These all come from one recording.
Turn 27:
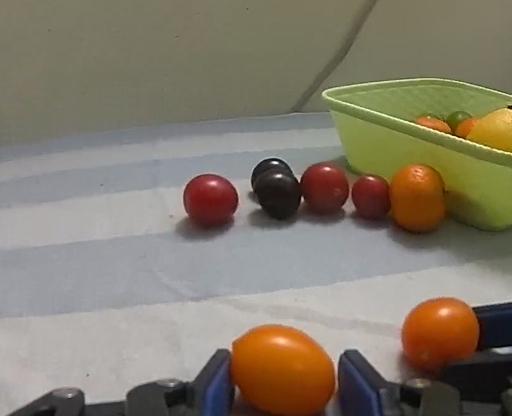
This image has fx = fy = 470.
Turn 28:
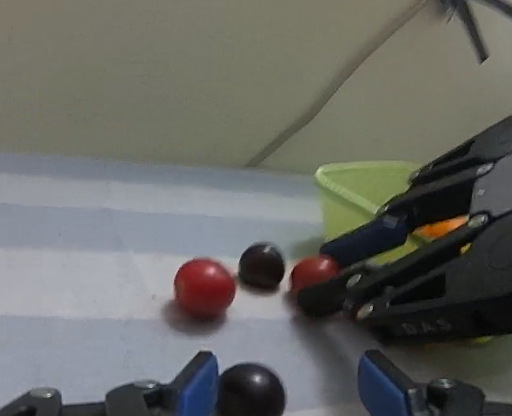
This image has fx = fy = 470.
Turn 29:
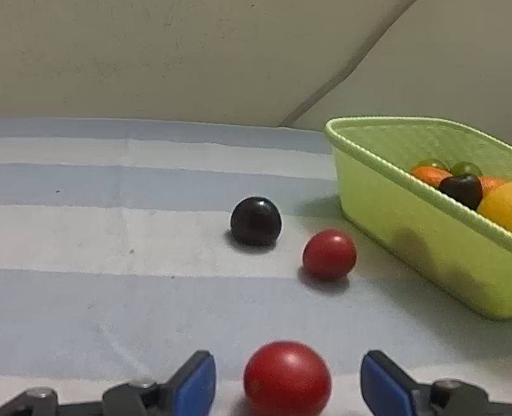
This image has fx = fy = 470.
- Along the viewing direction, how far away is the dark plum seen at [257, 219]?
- 24.3 cm.
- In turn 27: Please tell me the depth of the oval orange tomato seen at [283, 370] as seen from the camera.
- 13.0 cm.
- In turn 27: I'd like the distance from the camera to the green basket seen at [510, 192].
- 23.1 cm.
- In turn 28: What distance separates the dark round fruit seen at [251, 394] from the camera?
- 15.7 cm.
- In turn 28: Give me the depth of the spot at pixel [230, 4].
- 41.4 cm.
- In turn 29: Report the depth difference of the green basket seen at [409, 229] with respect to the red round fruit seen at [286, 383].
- 10.6 cm.
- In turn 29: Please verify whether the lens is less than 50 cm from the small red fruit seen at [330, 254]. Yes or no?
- Yes.
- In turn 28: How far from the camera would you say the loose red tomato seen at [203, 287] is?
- 21.9 cm.
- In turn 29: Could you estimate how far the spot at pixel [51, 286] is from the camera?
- 19.5 cm.
